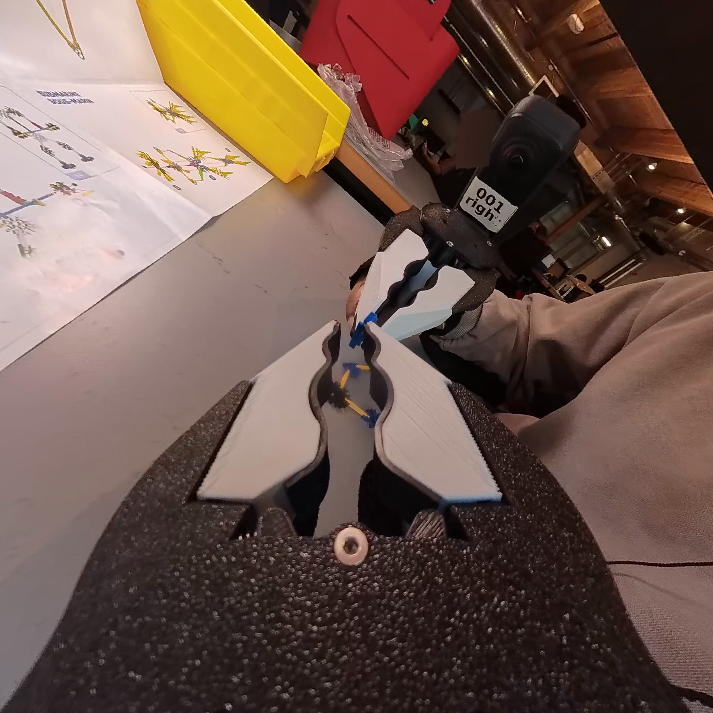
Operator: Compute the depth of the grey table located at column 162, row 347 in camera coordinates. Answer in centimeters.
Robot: Around 16.8cm.
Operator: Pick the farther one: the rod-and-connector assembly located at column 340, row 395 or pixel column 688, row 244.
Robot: pixel column 688, row 244
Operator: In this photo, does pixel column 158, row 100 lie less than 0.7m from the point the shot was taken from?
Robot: yes
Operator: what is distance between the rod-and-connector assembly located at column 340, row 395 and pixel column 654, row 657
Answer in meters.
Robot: Around 0.227m, point to point.
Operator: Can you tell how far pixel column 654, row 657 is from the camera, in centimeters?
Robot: I'd estimate 15.8cm.
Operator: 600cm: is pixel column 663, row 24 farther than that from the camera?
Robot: no
